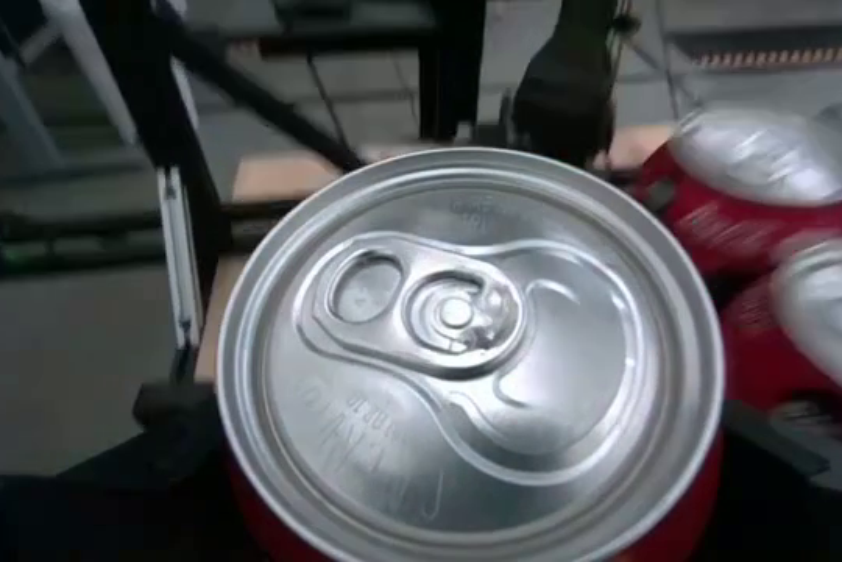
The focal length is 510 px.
[request] Which side of the fingers is the red can near (820, 322) on, and how far over? Measure in centimetres. Tell me briefly.
[reply] About 8.4 centimeters right, I think.
[request] Tell me whether the hand should shift up or down, as the wrist camera sees it, to point at the silver can near (471, 359). Tell me briefly.
[reply] The gripper should go up.
[request] What is the projected distance from the fingertips to the red can near (820, 322) along the approach direction? Measure in centimetres. Tell me briefly.
[reply] 1.0 centimeters along the approach axis.
